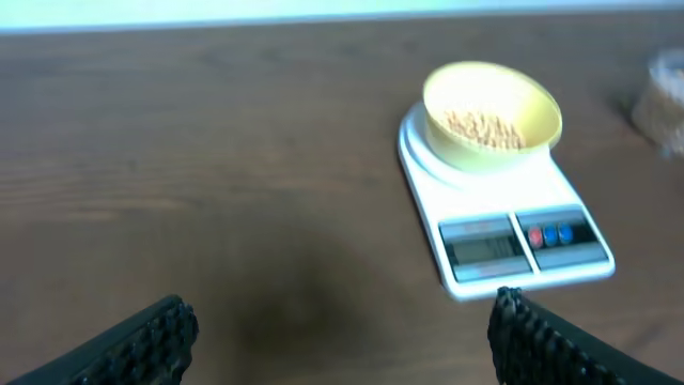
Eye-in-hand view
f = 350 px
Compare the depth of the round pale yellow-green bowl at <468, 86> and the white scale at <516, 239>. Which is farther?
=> I'd go with the round pale yellow-green bowl.
